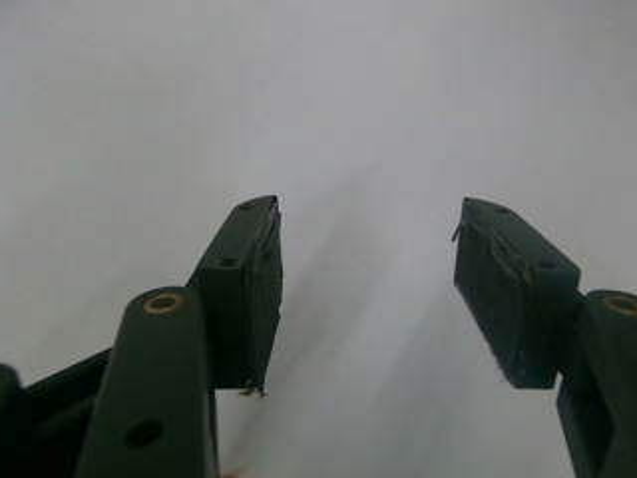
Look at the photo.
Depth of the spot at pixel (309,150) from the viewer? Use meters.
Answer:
0.158 m
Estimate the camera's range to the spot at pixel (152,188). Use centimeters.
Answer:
14.9 cm
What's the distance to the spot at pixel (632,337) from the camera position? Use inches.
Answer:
2.5 in
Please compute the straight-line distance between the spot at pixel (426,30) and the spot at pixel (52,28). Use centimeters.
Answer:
14.1 cm
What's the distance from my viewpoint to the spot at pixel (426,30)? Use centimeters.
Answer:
17.5 cm
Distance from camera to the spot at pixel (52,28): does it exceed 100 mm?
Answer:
Yes
